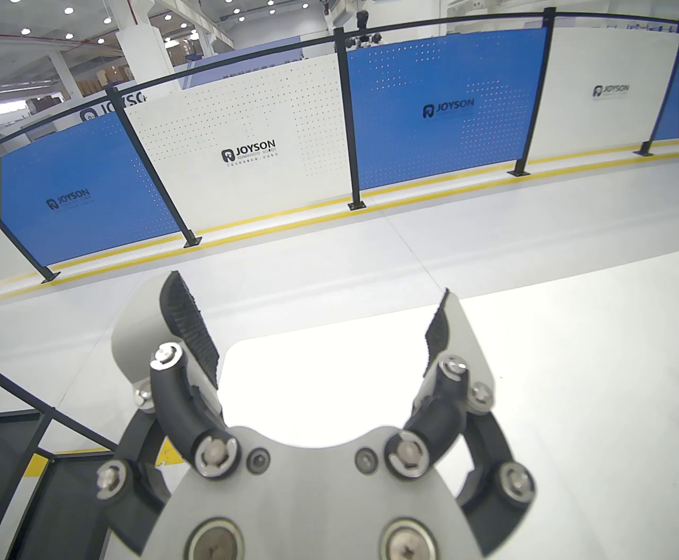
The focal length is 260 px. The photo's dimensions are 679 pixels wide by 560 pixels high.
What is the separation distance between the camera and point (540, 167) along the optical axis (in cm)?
204.3

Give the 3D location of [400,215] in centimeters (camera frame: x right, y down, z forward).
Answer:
(58.9, -51.0, 188.9)

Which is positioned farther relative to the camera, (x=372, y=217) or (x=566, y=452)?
(x=372, y=217)

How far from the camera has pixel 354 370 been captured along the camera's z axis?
397mm

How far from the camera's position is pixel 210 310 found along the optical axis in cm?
152.2

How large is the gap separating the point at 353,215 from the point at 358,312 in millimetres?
979

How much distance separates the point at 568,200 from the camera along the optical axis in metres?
1.67

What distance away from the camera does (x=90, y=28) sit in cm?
403.8

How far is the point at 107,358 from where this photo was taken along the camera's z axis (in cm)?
133.5

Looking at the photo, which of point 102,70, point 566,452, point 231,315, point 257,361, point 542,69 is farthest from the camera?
point 102,70

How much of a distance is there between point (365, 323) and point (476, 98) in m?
2.16

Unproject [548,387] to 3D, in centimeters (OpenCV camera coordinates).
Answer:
(30.8, 14.1, 32.5)

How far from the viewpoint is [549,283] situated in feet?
1.49

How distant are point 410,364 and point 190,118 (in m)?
1.97

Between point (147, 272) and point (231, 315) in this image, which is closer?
point (231, 315)

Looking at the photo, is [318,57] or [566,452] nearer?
[566,452]

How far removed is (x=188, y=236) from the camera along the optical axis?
210.3cm

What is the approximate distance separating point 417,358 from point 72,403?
5.401ft

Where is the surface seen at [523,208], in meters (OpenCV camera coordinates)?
(1.401, -0.515, 1.689)

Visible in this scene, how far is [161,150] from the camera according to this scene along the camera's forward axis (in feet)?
5.53

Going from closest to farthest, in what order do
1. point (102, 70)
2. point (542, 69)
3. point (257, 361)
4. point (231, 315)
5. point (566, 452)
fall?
point (566, 452) → point (257, 361) → point (231, 315) → point (542, 69) → point (102, 70)

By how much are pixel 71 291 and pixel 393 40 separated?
291.4 cm

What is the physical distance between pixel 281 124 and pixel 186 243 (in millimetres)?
1222
